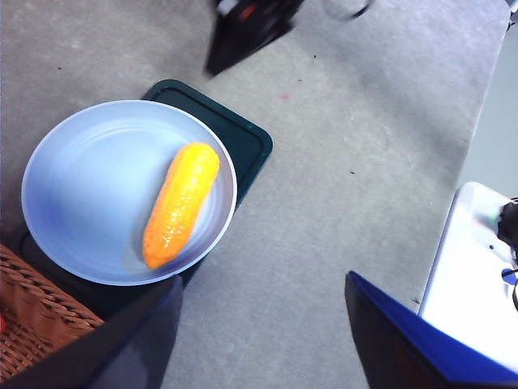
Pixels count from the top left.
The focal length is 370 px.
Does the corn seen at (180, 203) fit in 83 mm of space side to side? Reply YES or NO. YES.
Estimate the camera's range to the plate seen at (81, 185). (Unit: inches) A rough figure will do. 15 in.
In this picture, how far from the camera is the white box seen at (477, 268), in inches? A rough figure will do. 17 in.
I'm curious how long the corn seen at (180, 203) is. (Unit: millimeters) 139 mm.
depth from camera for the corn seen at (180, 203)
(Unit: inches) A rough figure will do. 14 in.
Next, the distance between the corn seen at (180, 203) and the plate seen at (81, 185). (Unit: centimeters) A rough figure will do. 11 cm.
